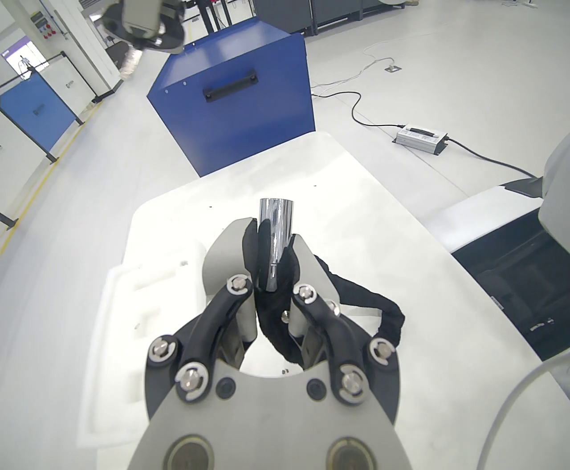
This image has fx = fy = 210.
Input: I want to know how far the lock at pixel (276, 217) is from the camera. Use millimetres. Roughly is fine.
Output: 120 mm
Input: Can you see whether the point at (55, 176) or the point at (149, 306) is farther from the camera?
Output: the point at (55, 176)
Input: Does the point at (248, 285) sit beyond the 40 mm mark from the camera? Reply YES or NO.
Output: YES
